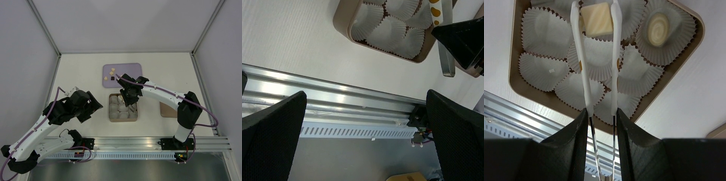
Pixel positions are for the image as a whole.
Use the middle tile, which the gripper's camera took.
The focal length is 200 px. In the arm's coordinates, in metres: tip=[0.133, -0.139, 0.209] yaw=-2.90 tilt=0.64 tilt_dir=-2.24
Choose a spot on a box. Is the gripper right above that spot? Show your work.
Box: at (344, 10)
Going straight down, the gripper lands at: (296, 25)
Offset right in the picture ≈ 0.066 m
Offset up in the picture ≈ 0.018 m
Picture right, in the arm's axes = (cos(yaw), sin(yaw)) = (cos(-2.90), sin(-2.90)) = (-0.971, -0.239)
Picture up, in the arm's axes = (-sin(yaw), cos(yaw)) = (0.239, -0.971)
Move = offset right × picture right + offset up × picture up = 0.066 × (-0.971, -0.239) + 0.018 × (0.239, -0.971) = (-0.060, -0.033) m
New position = tip + move = (0.133, -0.139) + (-0.060, -0.033) = (0.073, -0.172) m
Length of the move = √((-0.060)² + (-0.033)²) = 0.068 m
Lined up (within 0.02 m)? 0.068 ≥ 0.02, so no
